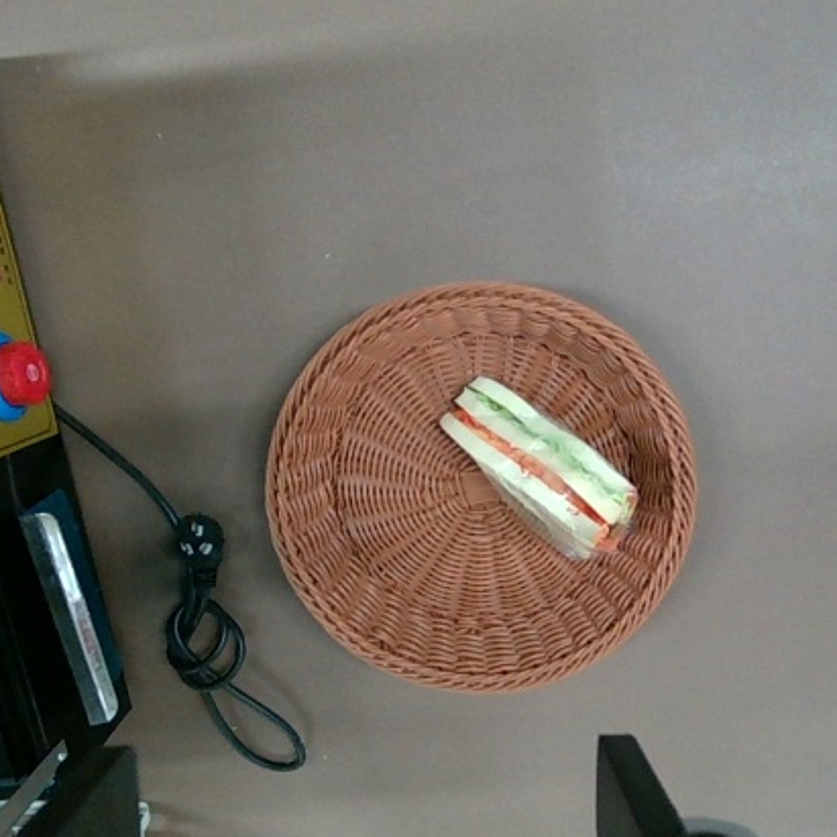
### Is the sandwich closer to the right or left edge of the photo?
right

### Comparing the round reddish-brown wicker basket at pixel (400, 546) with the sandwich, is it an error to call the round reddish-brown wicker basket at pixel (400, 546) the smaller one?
yes

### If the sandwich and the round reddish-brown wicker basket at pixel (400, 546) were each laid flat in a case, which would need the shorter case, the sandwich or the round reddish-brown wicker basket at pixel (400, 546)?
the sandwich

